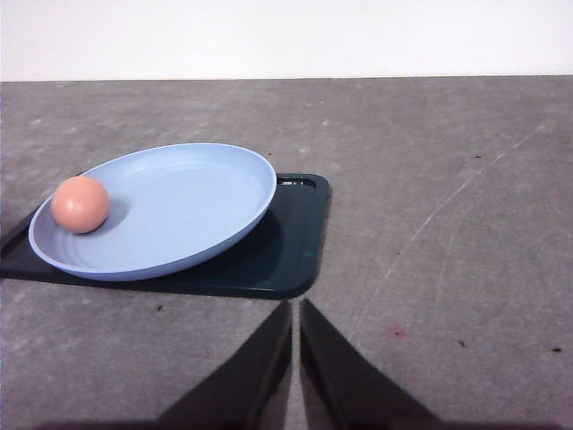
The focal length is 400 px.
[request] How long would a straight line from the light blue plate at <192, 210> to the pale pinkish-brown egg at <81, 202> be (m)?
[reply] Around 0.086 m, point to point.
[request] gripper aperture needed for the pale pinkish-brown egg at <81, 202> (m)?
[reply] Best guess: 0.046 m.
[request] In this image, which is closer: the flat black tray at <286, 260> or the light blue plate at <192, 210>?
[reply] The nearer one is the flat black tray.
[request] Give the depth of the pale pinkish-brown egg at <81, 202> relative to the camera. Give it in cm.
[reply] Approximately 32.0 cm.
